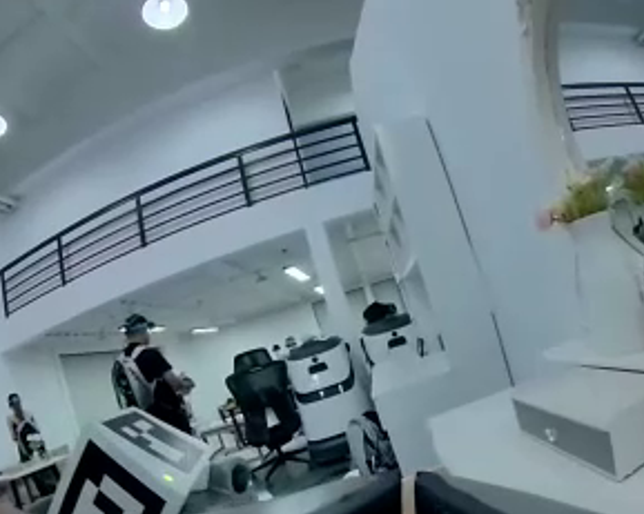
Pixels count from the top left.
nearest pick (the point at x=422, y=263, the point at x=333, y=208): The point at x=422, y=263
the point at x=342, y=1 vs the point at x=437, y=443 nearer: The point at x=437, y=443
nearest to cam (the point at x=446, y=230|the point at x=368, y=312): The point at x=446, y=230
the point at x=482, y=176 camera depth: 1.06m
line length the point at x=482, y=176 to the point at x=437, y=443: 0.88m
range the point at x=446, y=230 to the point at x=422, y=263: 0.18m
